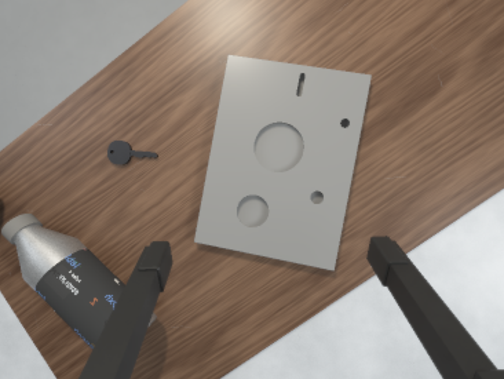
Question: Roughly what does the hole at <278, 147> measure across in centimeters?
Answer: 5 centimeters

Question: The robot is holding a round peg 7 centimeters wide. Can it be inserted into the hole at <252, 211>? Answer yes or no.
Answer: no

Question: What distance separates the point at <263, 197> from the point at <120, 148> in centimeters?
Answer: 16 centimeters

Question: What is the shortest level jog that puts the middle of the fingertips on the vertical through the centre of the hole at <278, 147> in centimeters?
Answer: 7 centimeters

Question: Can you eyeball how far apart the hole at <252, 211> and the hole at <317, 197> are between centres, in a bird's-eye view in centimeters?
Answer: 6 centimeters

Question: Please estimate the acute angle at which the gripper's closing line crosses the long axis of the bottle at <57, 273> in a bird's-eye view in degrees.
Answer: 43°

